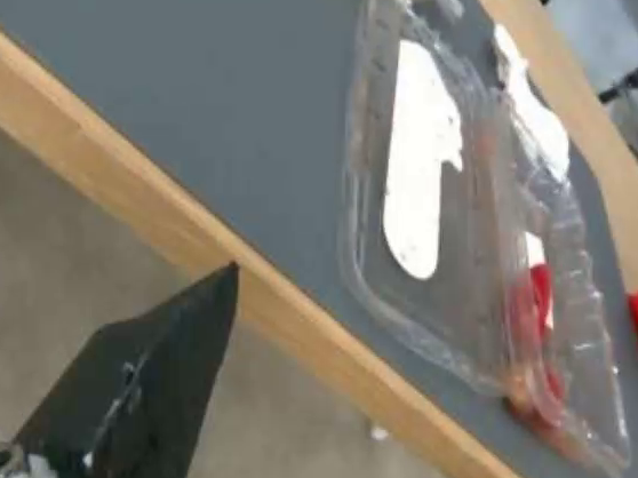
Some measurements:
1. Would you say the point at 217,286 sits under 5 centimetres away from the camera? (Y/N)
N
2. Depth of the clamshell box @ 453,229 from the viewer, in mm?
316 millimetres or so.
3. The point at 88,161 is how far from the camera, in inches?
The depth is 7.7 inches.
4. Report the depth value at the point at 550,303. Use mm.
Its depth is about 347 millimetres.
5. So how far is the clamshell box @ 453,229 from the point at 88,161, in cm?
Roughly 19.3 centimetres.
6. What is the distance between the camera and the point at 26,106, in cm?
Estimated at 19.0 centimetres.
